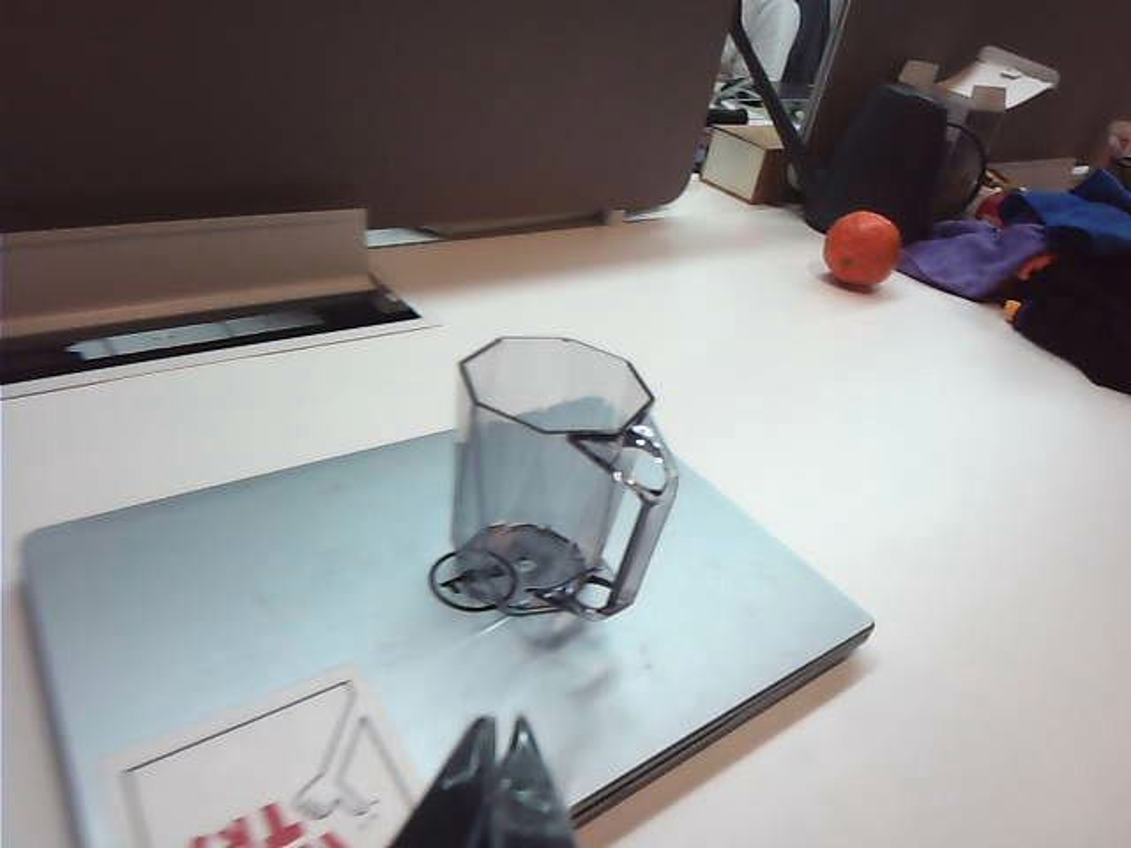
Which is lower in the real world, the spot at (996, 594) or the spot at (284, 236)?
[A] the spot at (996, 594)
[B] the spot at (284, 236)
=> A
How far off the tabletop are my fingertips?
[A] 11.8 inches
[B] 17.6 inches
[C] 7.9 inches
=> C
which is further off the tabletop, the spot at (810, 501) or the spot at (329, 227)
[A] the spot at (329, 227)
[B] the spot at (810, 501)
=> A
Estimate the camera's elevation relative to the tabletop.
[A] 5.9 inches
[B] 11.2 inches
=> B
